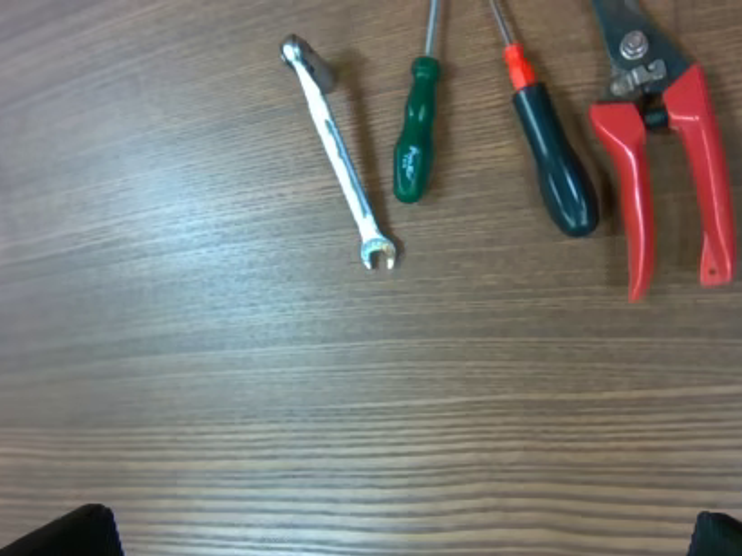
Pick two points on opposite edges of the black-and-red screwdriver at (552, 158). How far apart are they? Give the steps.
Physical size ≈ 10.0 cm
Edge pixels: (505, 47), (585, 233)
Size in pixels = √((585 − 505)² + (233 − 47)²) = 202 px
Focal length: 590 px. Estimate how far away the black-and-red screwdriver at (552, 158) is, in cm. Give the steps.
Depth = focal length × physical size / size in pixels = 590 × 10.0 / 202 = 29.2 cm
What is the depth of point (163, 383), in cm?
38.1
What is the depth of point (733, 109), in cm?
26.8
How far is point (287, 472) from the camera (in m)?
0.355
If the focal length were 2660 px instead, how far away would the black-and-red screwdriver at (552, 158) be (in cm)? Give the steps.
Depth = focal length × physical size / size in pixels = 2660 × 10.0 / 202 = 131.7 cm
